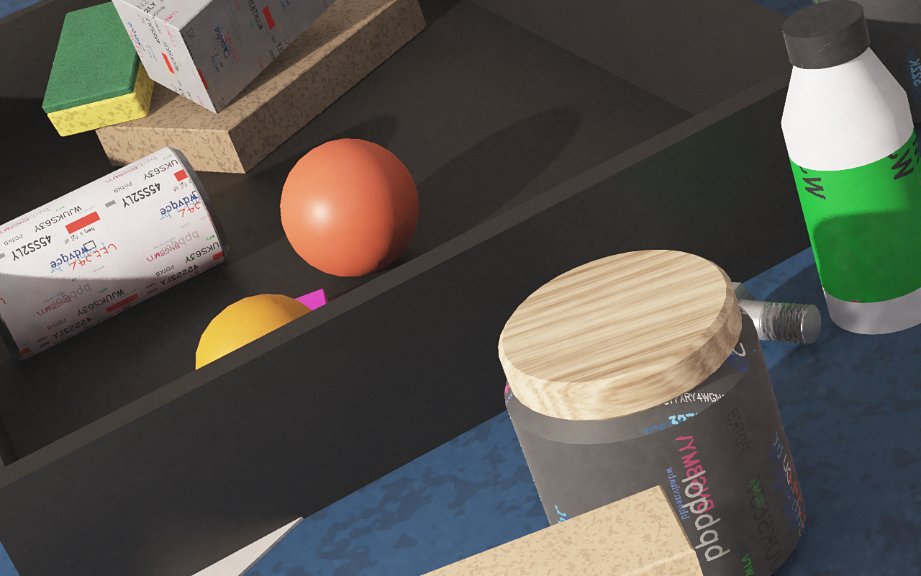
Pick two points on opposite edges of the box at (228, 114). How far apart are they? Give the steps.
Physical span ≈ 21.4 cm
Edge pixels: (115, 166), (426, 25)
Apparent span = √((426 - 115)² + (166 - 25)²) = 341 px
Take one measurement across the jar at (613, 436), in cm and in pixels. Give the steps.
Physical span ≈ 8.4 cm
Edge pixels: (526, 461), (774, 392)
Apparent span = √((774 - 526)² + (461 - 392)²) = 257 px
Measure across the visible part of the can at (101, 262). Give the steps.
Physical span ≈ 6.5 cm
Edge pixels: (68, 193), (125, 309)
Apparent span = √((125 - 68)² + (309 - 193)²) = 129 px
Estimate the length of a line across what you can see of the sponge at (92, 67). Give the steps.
Physical span ≈ 5.9 cm
Edge pixels: (49, 79), (139, 56)
Apparent span = √((139 - 49)² + (79 - 56)²) = 93 px
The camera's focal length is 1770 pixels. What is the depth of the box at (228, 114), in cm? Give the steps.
Depth = focal length × physical span / apparent span = 1770 × 21.4 / 341 = 111.1 cm
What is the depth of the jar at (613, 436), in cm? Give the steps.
Depth = focal length × physical span / apparent span = 1770 × 8.4 / 257 = 57.9 cm
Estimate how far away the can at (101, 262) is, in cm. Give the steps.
Depth = focal length × physical span / apparent span = 1770 × 6.5 / 129 = 89.2 cm
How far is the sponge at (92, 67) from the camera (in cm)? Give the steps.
Depth = focal length × physical span / apparent span = 1770 × 5.9 / 93 = 112.3 cm
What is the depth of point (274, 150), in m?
1.035
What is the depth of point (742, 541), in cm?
57.3
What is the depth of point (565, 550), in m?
0.485
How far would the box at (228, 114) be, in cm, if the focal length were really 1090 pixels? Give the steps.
Depth = focal length × physical span / apparent span = 1090 × 21.4 / 341 = 68.4 cm
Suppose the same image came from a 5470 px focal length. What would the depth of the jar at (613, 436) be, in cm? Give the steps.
Depth = focal length × physical span / apparent span = 5470 × 8.4 / 257 = 178.8 cm
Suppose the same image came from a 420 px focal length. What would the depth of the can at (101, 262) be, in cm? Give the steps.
Depth = focal length × physical span / apparent span = 420 × 6.5 / 129 = 21.2 cm
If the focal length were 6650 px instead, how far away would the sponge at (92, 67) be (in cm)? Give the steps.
Depth = focal length × physical span / apparent span = 6650 × 5.9 / 93 = 421.9 cm
